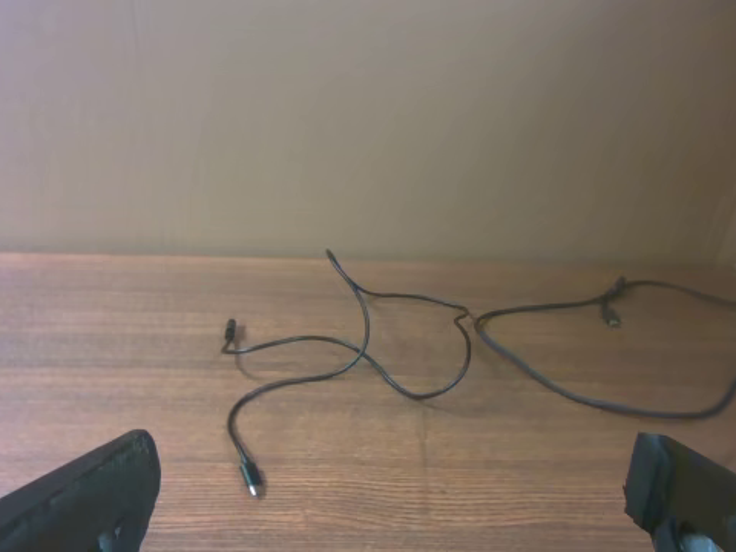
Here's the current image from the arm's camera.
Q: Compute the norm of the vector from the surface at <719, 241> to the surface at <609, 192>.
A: 0.184 meters.
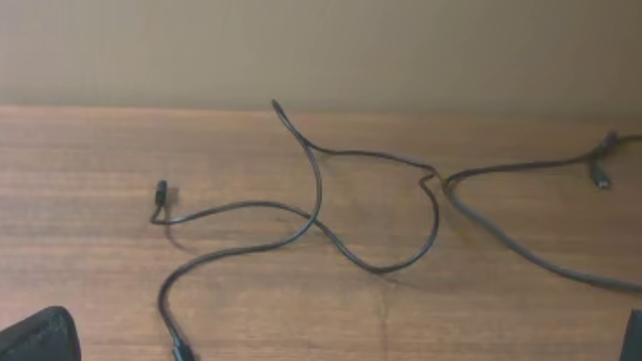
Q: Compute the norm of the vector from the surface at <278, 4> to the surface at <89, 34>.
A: 0.201 meters.
